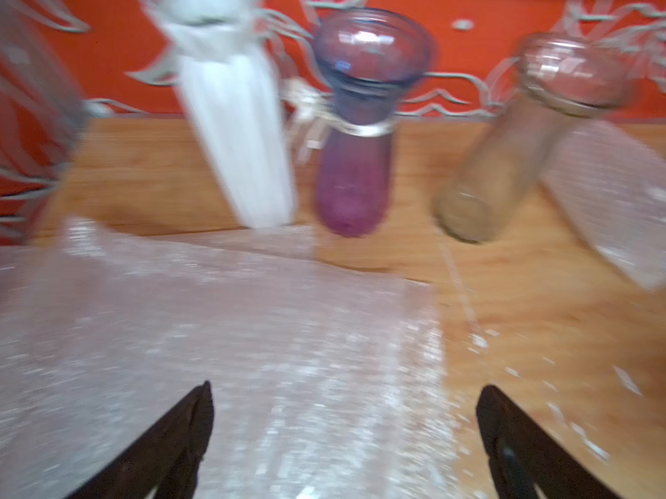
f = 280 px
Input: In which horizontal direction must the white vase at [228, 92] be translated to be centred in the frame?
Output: right
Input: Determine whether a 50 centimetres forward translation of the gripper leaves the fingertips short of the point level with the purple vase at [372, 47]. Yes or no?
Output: no
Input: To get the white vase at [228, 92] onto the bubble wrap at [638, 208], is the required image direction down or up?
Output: down
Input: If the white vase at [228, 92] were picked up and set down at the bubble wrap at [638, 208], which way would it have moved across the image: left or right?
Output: right
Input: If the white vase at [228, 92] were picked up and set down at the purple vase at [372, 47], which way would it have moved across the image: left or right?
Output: right
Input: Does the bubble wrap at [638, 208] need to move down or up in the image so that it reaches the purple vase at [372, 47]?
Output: up
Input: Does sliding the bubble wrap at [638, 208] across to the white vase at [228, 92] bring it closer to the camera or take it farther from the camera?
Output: closer
